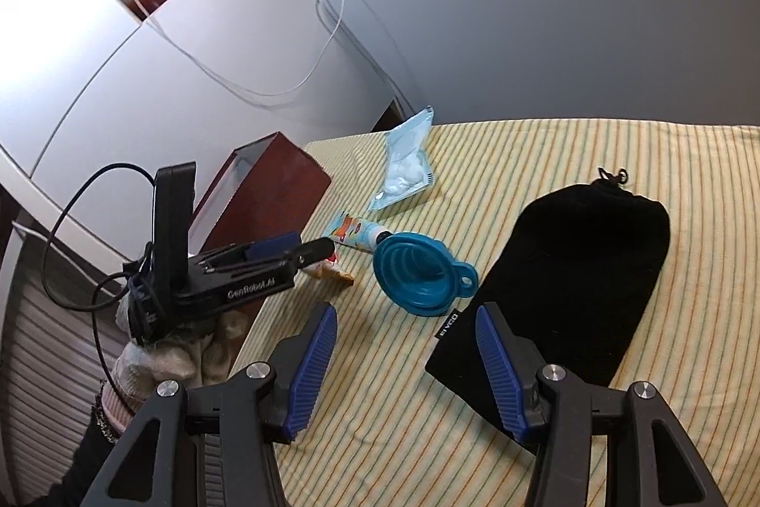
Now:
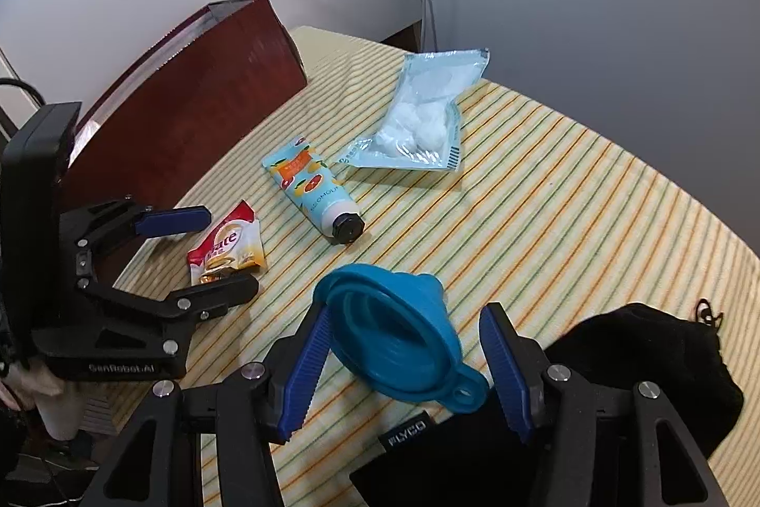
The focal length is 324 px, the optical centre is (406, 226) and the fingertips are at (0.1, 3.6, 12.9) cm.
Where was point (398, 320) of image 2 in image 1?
[423, 265]
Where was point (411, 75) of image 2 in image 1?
[392, 145]
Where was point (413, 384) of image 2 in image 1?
[440, 301]
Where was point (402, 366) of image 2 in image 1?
[431, 295]
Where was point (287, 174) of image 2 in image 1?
[341, 233]
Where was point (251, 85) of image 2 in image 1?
[293, 195]
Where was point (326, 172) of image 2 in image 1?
[364, 220]
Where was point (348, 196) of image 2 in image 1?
[380, 225]
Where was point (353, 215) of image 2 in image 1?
[385, 232]
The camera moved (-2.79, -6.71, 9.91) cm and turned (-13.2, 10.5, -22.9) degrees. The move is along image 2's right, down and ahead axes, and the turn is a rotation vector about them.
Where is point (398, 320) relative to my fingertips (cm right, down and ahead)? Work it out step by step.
In image 1: (423, 265)
Lens distortion: small
Corrected for the turn = (423, 265) rotated by (13.2, -10.5, 22.9) degrees = (363, 183)
Parallax in y = 183 − 320 = -137 px
Pixels from centre = 183 − 226 = -43 px
Depth = (focal length × move down − pixels from centre × move ahead) / parallax = (324 × (-6.71) − (-43) × 9.91) / (-137) = (-2174.04 − (-426.13)) / (-137) = -1747.91 / (-137) = 12.8 cm
Right of the camera = (x − centre x) × depth / focal length = (398 − 406) × 12.8 / 324 = -0.3 cm
Down from the camera = (y − centre y) × depth / focal length = (320 − 226) × 12.8 / 324 = 3.7 cm
Offset = (right, down, depth) − fingertips = (-0.3, 3.7, 12.8) − (0.1, 3.6, 12.9) = (-0.4, 0.1, -0.1) cm
If I closed now, would that point be between the fingertips? yes
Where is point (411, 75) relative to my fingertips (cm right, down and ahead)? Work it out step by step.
In image 1: (392, 145)
Lens distortion: small
Corrected for the turn = (392, 145) rotated by (13.2, -10.5, 22.9) degrees = (381, 48)
Parallax in x = 381 − 411 = -30 px
Pixels from centre = 381 − 406 = -25 px
Depth = (focal length × move right − pixels from centre × move ahead) / parallax = (324 × (-2.79) − (-25) × 9.91) / (-30) = (-903.96 − (-247.75)) / (-30) = -656.21 / (-30) = 21.9 cm
Right of the camera ≈ 0.4 cm
Down from the camera ≈ -11.0 cm
Offset = (right, down, depth) − fingertips = (0.4, -11.0, 21.9) − (0.1, 3.6, 12.9) = (0.3, -14.6, 9.0) cm
If I closed now, would that point be between the fingertips? no
